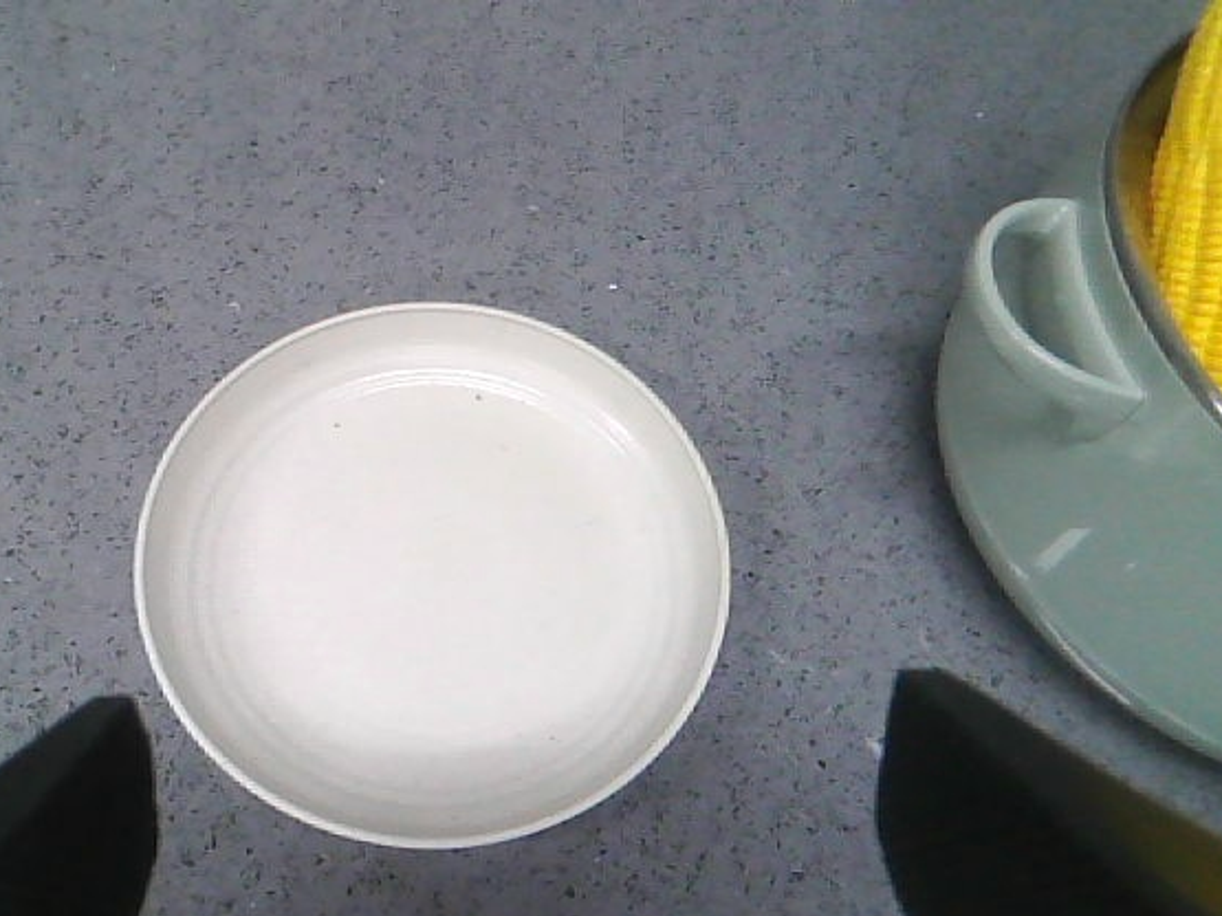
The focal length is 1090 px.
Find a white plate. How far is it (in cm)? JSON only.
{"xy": [434, 555], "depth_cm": 37.7}
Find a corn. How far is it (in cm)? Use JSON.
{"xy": [1196, 175], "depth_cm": 31.8}
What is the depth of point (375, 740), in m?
0.344
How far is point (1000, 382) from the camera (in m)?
0.352
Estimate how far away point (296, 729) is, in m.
0.340
